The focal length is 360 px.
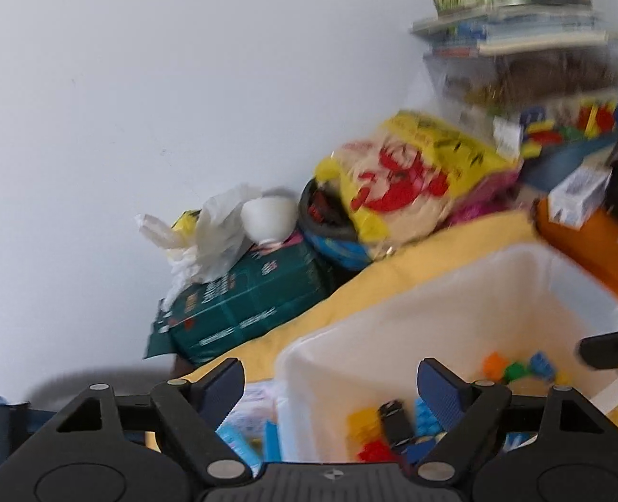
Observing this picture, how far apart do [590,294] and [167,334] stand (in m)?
0.54

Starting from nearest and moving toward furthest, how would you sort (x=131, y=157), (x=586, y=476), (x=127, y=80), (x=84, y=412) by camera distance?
(x=586, y=476)
(x=84, y=412)
(x=127, y=80)
(x=131, y=157)

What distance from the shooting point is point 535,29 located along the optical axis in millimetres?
303

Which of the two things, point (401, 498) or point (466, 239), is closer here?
point (401, 498)

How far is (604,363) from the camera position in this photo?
11.4 centimetres

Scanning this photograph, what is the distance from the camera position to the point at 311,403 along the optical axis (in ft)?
0.93

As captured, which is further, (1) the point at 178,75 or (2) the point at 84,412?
(1) the point at 178,75

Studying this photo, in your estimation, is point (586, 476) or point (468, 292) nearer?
point (586, 476)

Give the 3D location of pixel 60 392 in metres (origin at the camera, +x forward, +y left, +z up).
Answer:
(0.750, 0.695, -0.364)

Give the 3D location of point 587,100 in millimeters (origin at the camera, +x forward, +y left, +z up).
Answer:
(390, -421, 249)

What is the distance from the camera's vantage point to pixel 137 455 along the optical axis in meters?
0.06

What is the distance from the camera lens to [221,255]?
577 mm

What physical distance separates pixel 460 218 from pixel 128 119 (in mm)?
561

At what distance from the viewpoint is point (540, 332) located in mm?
299

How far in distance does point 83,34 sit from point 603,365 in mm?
758

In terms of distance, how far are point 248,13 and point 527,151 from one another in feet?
1.59

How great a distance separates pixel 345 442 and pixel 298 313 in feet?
0.80

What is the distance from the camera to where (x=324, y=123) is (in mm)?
607

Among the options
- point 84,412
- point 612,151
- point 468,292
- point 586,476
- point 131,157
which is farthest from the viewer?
point 131,157

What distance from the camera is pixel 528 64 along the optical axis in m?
0.38

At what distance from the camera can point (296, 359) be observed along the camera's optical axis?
29.6cm

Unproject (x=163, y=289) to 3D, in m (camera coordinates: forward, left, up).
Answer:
(0.692, 0.302, -0.074)

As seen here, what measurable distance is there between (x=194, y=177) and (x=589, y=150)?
0.66 metres
